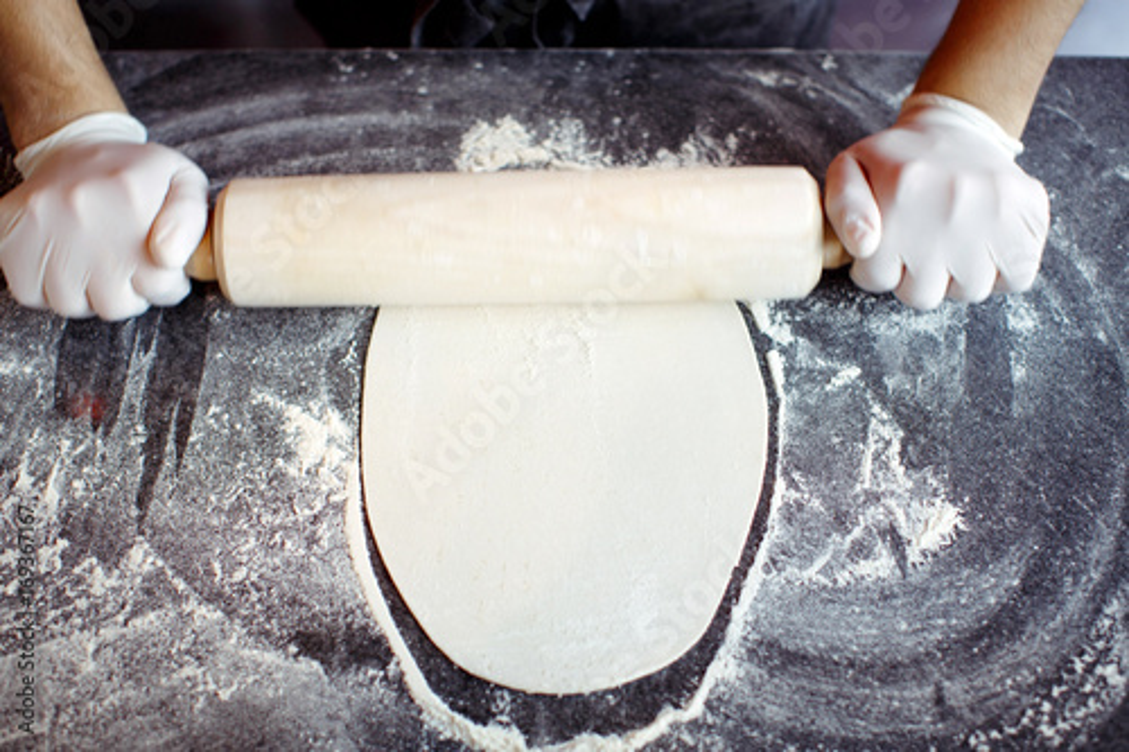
[request] will need to grip the white latex glove @ [938, 206], how wide is it
[reply] 10.8 cm.
[request] Please compute the straight-line distance between the white latex glove @ [938, 206] and the wooden rolling pin @ [518, 235].
[reply] 22.0 cm.
[request] Can you estimate how wide the raw dough @ [561, 482] actually is?
[reply] 20.6 cm.
[request] Camera distance of the wooden rolling pin?
[reply] 49.1 cm.
[request] please estimate depth for the raw dough @ [561, 482]
[reply] 48.3 cm.
